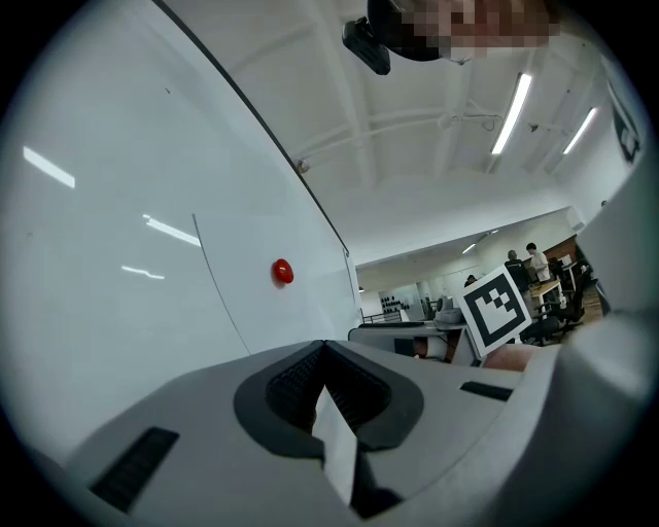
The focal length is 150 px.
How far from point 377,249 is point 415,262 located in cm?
344.8

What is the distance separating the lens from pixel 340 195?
10.374 ft

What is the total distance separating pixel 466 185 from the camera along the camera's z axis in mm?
2607

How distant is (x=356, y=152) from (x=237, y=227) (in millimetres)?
2748

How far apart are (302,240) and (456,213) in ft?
12.312

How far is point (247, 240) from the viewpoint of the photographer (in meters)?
0.135

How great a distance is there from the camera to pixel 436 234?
2712mm

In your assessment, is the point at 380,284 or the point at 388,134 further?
the point at 380,284

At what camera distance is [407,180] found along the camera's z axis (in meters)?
2.908

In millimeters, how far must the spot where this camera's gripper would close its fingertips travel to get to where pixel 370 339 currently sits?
79

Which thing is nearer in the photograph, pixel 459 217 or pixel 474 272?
pixel 459 217

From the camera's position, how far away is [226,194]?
11.7 centimetres

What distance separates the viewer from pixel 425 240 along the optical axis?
2.748 meters

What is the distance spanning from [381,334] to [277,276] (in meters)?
0.133

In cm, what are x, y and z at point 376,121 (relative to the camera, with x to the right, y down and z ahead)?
(66.7, -201.3, 170.1)

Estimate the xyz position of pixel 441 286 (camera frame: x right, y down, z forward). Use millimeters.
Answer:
(4434, 920, 5354)

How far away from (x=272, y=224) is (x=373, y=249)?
2.972m

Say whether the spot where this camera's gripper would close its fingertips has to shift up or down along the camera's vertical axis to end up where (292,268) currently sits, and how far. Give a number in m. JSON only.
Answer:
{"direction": "up", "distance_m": 0.047}

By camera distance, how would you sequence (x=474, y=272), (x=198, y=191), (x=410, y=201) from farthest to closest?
1. (x=474, y=272)
2. (x=410, y=201)
3. (x=198, y=191)

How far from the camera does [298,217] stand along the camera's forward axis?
27.4 centimetres

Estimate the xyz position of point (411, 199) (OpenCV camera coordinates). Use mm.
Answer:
(1711, -1346, 2888)

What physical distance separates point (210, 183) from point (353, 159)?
2.789 metres

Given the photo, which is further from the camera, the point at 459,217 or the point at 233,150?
the point at 459,217

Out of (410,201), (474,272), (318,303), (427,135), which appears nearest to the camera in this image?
(318,303)

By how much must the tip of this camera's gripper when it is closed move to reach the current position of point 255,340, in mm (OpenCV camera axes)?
(-68, 9, 2)

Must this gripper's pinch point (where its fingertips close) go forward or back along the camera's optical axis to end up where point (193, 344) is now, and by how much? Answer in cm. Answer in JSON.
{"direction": "back", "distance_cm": 4.5}

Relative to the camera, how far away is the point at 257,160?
0.583 ft
